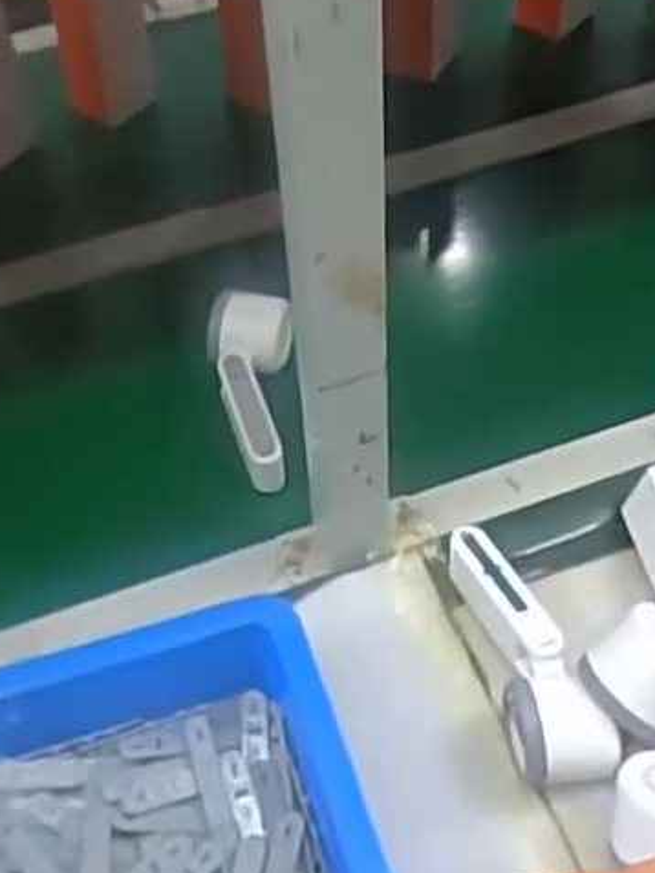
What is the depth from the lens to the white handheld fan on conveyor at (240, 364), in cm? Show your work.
Edges: (257, 293), (257, 492)
Actual size across the line of sight ≈ 14.9 cm
Size in the image = 492 - 293 = 199 px
Focal length ≈ 1190 px
Distance from the camera = focal length × actual size / size in the image = 1190 × 14.9 / 199 = 89.1 cm
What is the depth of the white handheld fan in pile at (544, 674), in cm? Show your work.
Edges: (478, 527), (572, 786)
Actual size across the line of sight ≈ 16.8 cm
Size in the image = √((572 - 478)² + (786 - 527)²) = 276 px
Distance from the camera = focal length × actual size / size in the image = 1190 × 16.8 / 276 = 72.4 cm
